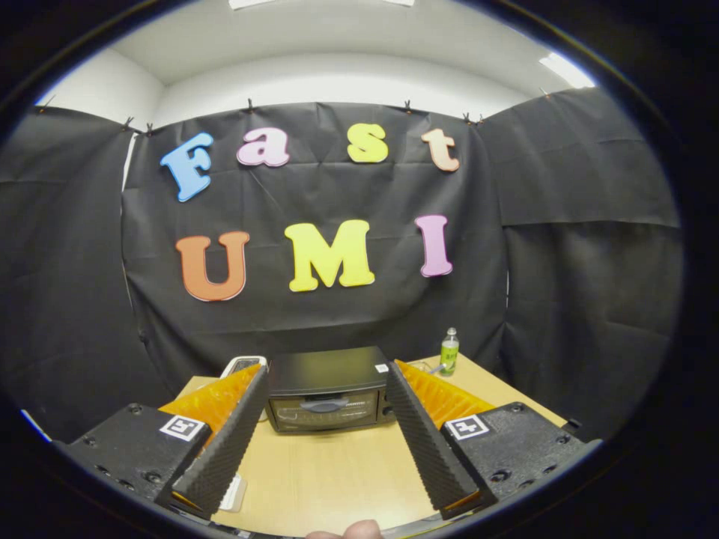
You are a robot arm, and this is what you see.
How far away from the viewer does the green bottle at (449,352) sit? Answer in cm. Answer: About 72 centimeters.
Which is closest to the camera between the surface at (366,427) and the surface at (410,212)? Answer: The surface at (366,427).
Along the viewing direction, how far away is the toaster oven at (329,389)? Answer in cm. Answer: About 46 centimeters.
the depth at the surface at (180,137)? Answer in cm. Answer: About 78 centimeters.
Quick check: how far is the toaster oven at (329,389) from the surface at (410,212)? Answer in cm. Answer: About 87 centimeters.
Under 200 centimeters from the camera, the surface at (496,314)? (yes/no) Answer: Yes.
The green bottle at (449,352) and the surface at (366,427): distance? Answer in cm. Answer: About 38 centimeters.
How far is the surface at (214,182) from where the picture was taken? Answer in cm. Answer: About 84 centimeters.
